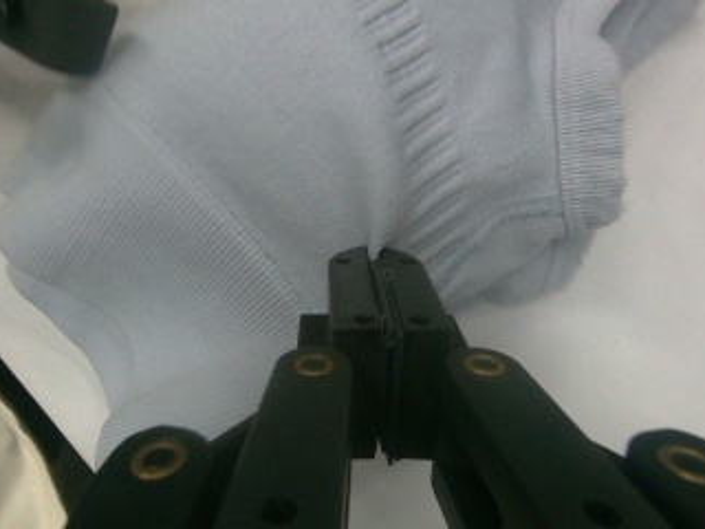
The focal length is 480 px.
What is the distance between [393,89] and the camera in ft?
0.348

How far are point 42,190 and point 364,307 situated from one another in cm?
8.4

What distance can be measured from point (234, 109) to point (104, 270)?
50 mm

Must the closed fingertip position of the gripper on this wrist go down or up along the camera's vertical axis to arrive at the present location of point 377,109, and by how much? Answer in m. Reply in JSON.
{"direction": "up", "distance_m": 0.040}

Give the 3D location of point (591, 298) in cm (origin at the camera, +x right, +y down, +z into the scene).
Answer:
(8.5, 1.2, 17.5)

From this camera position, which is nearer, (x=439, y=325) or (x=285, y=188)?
(x=439, y=325)

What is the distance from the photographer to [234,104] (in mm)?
110

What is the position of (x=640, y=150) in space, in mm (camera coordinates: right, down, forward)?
(119, -47, 205)

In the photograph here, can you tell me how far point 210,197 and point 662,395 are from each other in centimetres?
15.4

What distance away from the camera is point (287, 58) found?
0.102 m

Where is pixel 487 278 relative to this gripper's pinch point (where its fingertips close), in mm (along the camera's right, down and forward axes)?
(39, -2, 36)

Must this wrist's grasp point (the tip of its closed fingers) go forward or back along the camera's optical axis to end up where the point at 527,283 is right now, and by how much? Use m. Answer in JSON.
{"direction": "forward", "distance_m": 0.060}

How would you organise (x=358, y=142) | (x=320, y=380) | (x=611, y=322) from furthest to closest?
(x=611, y=322), (x=358, y=142), (x=320, y=380)

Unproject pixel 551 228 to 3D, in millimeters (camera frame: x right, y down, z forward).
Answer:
(55, -10, 137)

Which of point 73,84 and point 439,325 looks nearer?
point 439,325

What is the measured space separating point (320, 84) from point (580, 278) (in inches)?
4.93

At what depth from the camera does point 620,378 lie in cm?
16.2

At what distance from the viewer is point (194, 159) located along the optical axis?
0.105 meters

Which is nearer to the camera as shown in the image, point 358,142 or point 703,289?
point 358,142

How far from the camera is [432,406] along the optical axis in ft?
0.261

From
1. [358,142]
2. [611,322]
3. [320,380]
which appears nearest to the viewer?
[320,380]

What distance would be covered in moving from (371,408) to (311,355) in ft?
0.050

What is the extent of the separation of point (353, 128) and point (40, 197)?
75 mm

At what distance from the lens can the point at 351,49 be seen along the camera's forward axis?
10.3 cm

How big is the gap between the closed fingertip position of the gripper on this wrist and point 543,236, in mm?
61

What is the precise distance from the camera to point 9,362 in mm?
158

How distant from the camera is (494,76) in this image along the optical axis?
0.385 feet
